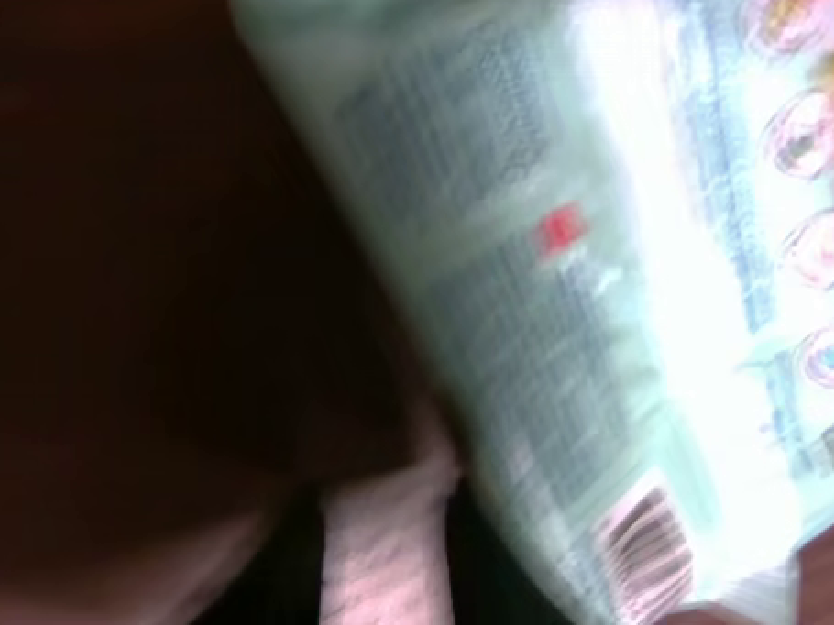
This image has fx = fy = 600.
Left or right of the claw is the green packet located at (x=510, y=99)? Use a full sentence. The green packet located at (x=510, y=99) lies to the gripper's right.
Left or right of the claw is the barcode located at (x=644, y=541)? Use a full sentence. The barcode located at (x=644, y=541) lies to the gripper's right.
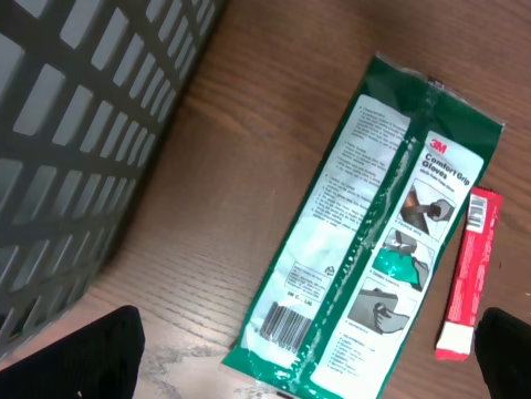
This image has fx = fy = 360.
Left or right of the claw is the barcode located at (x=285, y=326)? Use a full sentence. The barcode located at (x=285, y=326) lies to the gripper's left.
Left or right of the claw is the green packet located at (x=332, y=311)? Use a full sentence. The green packet lies to the gripper's right.
